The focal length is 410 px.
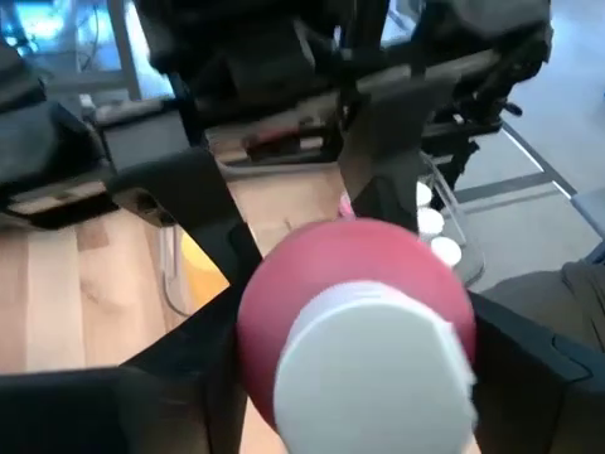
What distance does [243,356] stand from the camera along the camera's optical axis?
80 millimetres

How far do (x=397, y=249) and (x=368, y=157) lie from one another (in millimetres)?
52

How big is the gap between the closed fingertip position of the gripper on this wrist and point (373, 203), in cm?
3.4

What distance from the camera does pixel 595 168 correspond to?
6.292 feet

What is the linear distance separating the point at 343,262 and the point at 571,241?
187.0cm

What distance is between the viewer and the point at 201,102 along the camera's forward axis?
0.405 ft

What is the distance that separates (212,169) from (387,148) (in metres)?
0.052

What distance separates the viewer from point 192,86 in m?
0.120

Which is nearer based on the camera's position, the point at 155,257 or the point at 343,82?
the point at 343,82

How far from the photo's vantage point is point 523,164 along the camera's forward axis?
6.201ft

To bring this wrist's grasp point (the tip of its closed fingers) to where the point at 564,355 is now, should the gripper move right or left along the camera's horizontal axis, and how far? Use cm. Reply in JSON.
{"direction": "right", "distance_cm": 2.7}

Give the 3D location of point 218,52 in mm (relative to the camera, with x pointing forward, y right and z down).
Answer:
(115, -23, -49)

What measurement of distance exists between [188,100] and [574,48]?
3495 mm

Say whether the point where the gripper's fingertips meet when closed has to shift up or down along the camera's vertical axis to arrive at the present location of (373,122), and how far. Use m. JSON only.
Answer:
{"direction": "up", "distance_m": 0.050}

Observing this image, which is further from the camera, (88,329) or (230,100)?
(88,329)

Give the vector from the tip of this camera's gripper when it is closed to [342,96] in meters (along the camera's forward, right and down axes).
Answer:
(0.018, -0.003, -0.061)

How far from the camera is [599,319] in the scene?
0.635 m

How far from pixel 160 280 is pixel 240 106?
314mm

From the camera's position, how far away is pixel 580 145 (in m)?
2.025

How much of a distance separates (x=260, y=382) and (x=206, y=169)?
0.198 ft

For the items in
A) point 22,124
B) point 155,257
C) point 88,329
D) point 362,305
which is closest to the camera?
point 362,305

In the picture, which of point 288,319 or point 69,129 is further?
point 69,129

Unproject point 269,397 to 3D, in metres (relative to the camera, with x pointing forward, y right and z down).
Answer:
(0.077, -0.006, 0.032)

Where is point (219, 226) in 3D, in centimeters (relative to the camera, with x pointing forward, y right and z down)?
(12.0, -2.4, 0.0)

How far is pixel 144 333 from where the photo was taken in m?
0.368

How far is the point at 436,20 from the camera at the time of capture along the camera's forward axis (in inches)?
4.73

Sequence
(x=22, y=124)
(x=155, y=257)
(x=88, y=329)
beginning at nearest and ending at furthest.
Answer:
(x=22, y=124)
(x=88, y=329)
(x=155, y=257)
